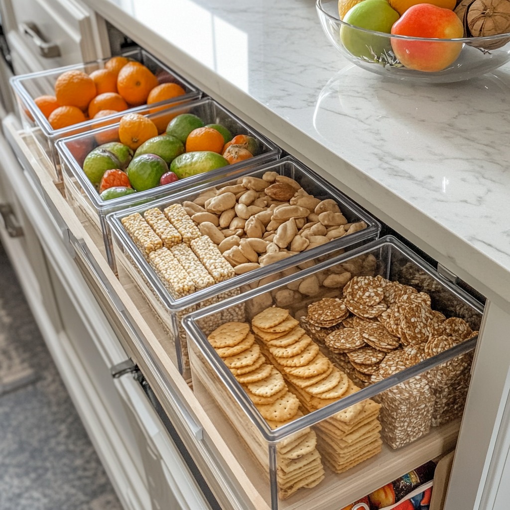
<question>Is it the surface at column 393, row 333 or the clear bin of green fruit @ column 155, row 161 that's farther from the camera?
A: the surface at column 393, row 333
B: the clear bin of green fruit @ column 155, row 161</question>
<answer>B</answer>
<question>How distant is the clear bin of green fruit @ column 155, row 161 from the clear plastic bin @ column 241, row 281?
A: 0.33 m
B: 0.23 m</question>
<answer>A</answer>
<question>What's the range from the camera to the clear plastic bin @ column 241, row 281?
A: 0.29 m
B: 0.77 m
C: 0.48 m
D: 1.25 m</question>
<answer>D</answer>
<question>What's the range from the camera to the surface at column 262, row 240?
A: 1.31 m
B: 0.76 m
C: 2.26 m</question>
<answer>A</answer>
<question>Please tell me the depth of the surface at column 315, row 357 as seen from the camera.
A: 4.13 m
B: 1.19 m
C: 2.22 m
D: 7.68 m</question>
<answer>B</answer>
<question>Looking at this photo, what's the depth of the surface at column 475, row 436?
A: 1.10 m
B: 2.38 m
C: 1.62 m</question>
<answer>A</answer>
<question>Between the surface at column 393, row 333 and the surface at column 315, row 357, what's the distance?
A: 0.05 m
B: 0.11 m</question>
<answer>B</answer>
